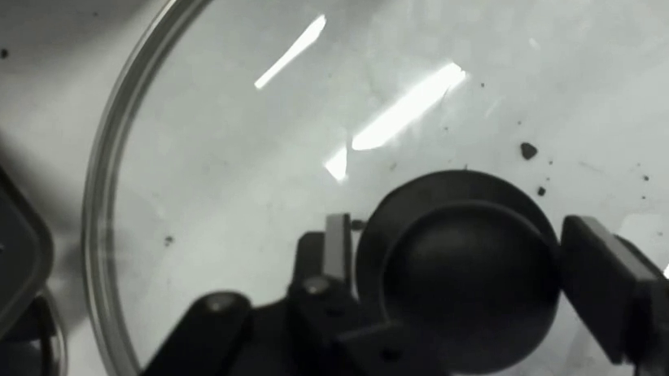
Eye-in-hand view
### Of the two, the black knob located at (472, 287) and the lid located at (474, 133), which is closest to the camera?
black knob

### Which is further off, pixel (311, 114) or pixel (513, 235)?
pixel (311, 114)

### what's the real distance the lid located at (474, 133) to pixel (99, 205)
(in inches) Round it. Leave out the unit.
5

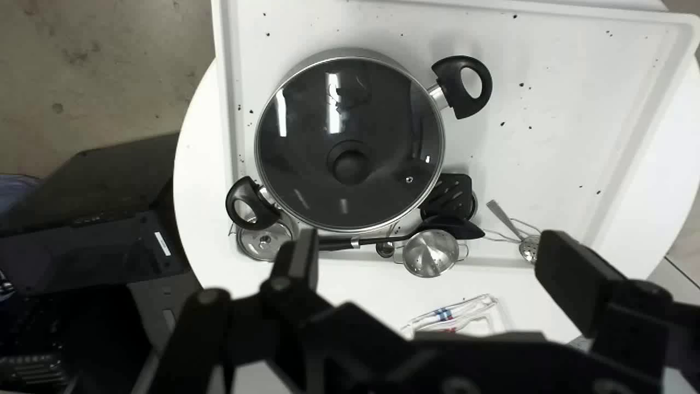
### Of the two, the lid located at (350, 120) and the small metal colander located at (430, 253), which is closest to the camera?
lid

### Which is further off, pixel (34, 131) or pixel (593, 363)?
pixel (34, 131)

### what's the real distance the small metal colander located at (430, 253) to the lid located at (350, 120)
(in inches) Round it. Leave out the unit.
11

